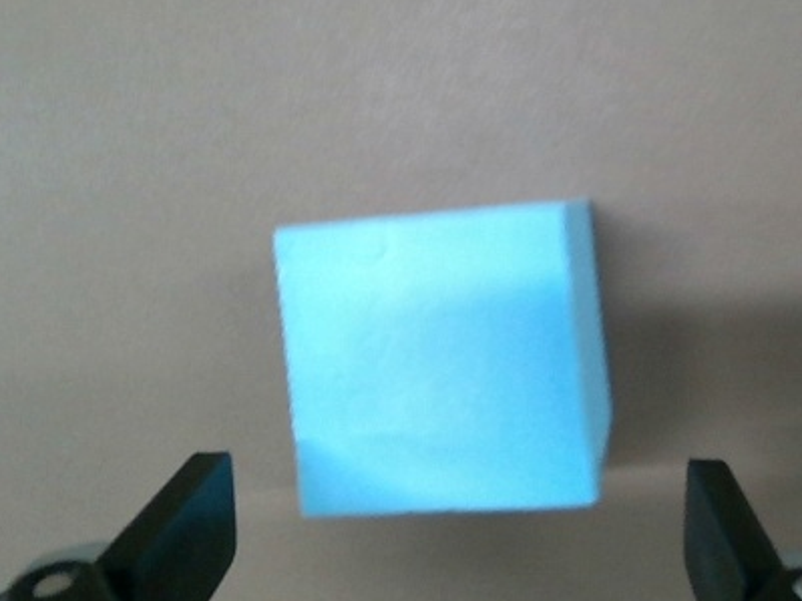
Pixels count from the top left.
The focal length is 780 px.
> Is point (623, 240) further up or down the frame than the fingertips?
up
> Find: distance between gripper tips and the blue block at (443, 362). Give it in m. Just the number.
0.031
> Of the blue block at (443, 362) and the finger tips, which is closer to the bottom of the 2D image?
the finger tips
